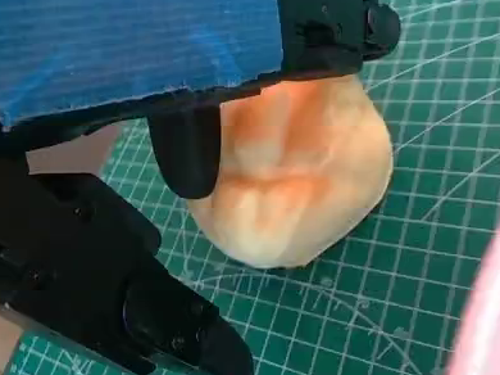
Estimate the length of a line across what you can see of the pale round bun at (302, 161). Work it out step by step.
True span ~ 6.8 cm
Endpoints: (199, 224), (380, 114)
Span in the image = sqrt((380 - 199)**2 + (224 - 114)**2) = 212 px
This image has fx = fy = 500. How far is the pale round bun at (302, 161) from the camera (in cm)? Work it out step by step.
Distance from the camera = focal length * true span / span in the image = 500 * 6.8 / 212 = 16.0 cm
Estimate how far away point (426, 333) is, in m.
0.15
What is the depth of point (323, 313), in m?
0.17
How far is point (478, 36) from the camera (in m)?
0.20
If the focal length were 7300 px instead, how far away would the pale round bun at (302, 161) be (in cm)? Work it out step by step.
Distance from the camera = focal length * true span / span in the image = 7300 * 6.8 / 212 = 234.2 cm
